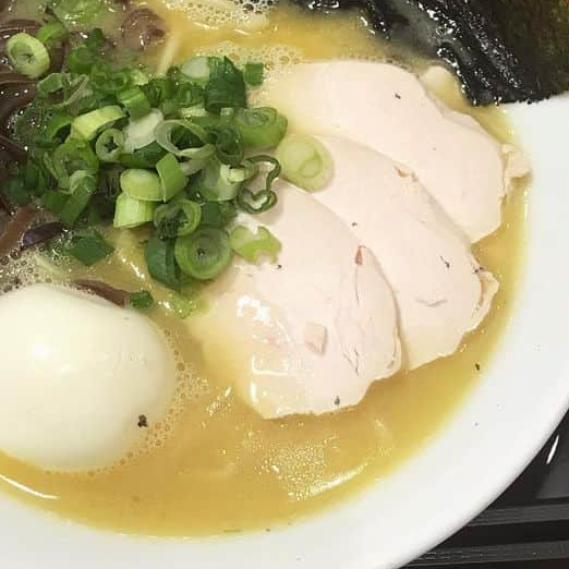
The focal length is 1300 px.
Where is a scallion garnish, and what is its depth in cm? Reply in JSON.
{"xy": [148, 148], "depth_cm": 32.8}
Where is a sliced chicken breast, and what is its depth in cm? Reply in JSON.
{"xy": [403, 133], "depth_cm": 34.2}
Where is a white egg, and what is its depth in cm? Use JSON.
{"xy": [60, 377], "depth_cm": 30.9}
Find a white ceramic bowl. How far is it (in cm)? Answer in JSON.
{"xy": [148, 561], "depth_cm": 29.0}
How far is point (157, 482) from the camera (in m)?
0.312
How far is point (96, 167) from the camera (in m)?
0.331
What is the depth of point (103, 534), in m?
0.300
